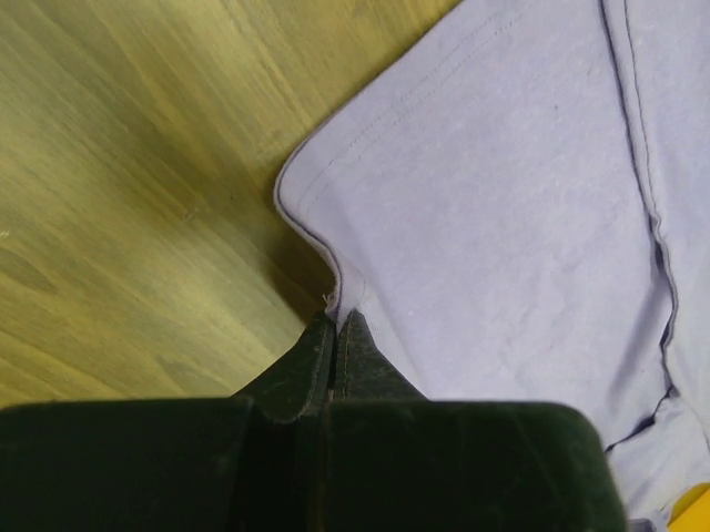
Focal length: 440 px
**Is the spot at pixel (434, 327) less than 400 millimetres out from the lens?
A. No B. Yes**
B

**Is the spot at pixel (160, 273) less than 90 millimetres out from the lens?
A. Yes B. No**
B

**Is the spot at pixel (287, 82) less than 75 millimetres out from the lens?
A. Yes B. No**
B

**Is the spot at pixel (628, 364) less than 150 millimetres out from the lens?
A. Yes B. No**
B

